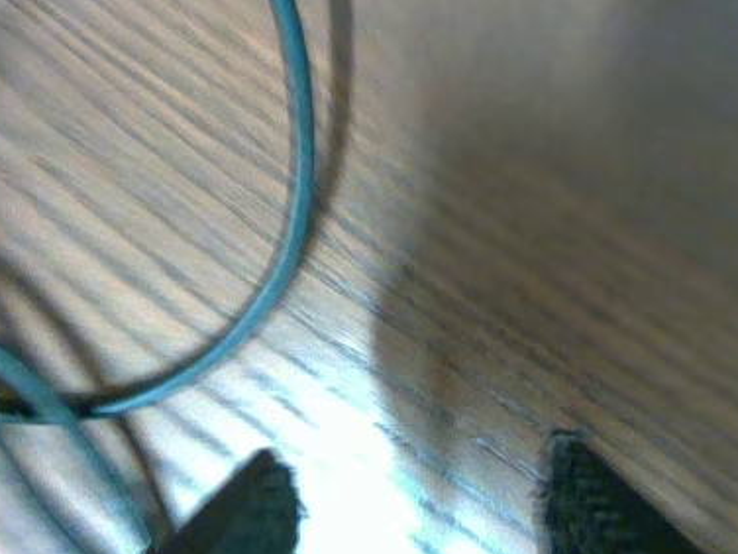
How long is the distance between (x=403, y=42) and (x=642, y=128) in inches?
2.01

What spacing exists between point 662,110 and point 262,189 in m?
0.08

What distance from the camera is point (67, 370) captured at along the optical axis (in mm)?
145

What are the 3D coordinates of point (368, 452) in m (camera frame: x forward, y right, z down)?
(0.133, 0.000, 0.036)

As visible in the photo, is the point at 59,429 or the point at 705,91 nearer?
the point at 705,91

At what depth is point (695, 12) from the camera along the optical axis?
0.12 m

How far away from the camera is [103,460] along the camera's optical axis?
0.14 meters

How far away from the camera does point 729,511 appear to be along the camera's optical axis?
0.393ft

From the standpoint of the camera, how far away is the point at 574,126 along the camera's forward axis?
123mm

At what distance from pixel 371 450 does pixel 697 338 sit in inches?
2.71

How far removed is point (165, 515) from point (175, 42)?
101 millimetres

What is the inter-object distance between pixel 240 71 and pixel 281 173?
0.92 inches

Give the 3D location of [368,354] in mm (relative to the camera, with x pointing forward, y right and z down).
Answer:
(132, 0, 16)

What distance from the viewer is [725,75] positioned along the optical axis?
0.385 ft

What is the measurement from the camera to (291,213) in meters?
0.13

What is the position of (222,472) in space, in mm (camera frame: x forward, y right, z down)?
(139, -31, 41)

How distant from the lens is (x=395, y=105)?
130 millimetres

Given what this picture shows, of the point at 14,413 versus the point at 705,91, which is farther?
the point at 14,413

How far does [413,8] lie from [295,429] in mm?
90

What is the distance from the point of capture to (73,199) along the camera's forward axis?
143 millimetres
